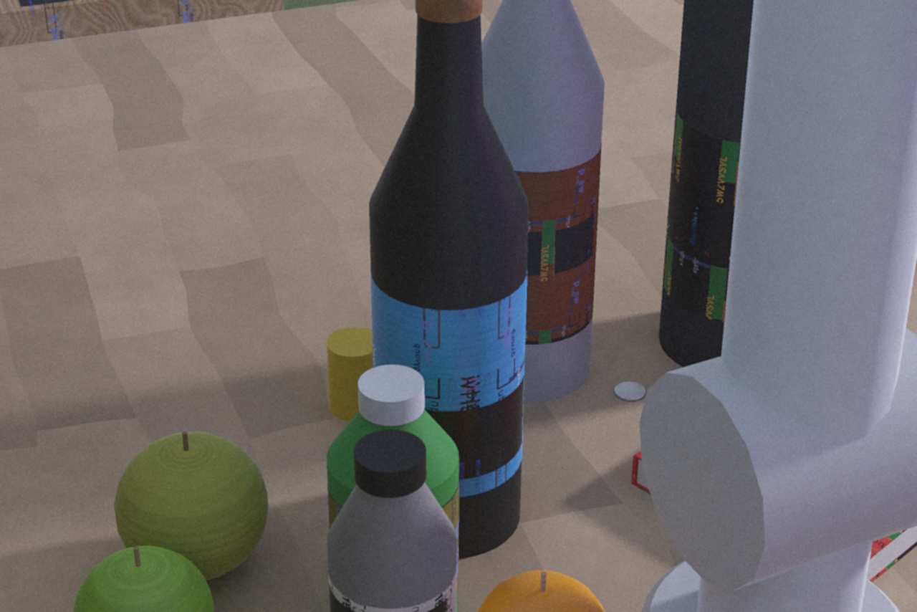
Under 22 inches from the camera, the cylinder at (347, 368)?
no

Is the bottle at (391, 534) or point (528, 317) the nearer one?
the bottle at (391, 534)

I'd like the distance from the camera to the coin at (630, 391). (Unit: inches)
40.5 inches

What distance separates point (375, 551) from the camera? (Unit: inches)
28.6 inches

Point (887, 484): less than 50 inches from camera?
yes

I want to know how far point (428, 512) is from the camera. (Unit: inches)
28.9 inches

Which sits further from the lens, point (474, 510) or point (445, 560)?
point (474, 510)

